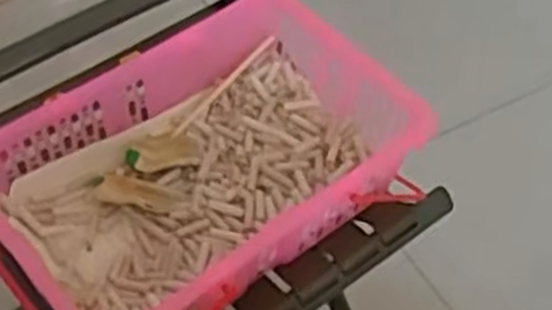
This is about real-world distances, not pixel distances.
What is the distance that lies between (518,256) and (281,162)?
0.579 m

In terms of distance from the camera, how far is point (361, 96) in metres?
0.767

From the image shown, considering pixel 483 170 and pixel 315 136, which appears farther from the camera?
pixel 483 170

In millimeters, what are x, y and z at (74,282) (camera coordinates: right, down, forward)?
(-154, 98, 682)

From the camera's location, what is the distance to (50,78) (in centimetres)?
77.2

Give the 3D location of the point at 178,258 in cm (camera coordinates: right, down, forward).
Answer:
(-7.7, 8.2, 70.7)

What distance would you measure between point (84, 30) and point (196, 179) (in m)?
0.176

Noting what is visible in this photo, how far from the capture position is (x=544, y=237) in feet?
4.055

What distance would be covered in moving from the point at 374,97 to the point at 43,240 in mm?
296

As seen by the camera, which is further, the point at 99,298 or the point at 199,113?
the point at 199,113

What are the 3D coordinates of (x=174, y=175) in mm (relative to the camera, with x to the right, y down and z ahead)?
(-84, 17, 743)

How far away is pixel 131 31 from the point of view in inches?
32.09

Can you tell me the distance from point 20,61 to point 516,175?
71.4 centimetres

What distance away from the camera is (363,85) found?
76.1 cm

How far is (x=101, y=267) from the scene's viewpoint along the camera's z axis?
694mm

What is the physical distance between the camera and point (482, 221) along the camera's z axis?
1183mm

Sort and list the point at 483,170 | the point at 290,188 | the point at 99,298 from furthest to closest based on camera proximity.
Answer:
the point at 483,170, the point at 290,188, the point at 99,298

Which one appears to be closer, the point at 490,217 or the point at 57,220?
the point at 57,220

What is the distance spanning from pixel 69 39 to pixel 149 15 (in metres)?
0.081

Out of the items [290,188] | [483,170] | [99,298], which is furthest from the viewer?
[483,170]

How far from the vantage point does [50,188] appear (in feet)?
2.361

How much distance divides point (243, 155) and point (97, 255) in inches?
5.91

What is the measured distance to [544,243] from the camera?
48.71 inches
